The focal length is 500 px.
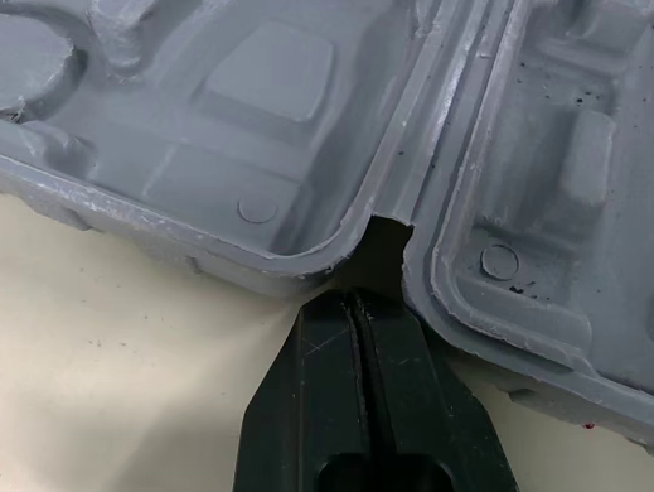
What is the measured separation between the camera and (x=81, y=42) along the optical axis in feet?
0.355

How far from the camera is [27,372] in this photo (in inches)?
3.51

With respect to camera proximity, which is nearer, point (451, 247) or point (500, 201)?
point (451, 247)

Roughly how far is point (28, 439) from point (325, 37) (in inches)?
4.05

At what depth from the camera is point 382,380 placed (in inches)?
2.55

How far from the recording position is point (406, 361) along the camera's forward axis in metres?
0.068

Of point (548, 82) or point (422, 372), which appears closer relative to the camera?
point (422, 372)

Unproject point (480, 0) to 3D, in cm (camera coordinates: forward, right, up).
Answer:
(10.6, 3.2, 5.1)

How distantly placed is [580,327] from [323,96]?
0.067m

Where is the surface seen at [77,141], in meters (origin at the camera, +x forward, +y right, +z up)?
(0.096, -0.049, 0.020)

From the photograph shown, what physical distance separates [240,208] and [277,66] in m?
0.037

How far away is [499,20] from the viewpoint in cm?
10.5

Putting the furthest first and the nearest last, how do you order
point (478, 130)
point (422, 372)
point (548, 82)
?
point (548, 82) > point (478, 130) > point (422, 372)

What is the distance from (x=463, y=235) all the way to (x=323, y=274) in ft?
0.076

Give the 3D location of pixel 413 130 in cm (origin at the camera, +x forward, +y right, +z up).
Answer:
(9.0, 1.5, 2.0)

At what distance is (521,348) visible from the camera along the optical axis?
0.235 ft

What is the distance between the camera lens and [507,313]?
0.248 feet

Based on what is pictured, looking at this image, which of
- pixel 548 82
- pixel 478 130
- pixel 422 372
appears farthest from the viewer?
pixel 548 82

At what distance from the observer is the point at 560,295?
9.1 cm

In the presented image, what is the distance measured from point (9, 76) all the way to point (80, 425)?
0.073m

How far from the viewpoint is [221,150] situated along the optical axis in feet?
0.332

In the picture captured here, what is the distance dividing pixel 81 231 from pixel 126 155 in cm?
1.8

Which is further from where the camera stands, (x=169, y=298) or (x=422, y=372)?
(x=169, y=298)
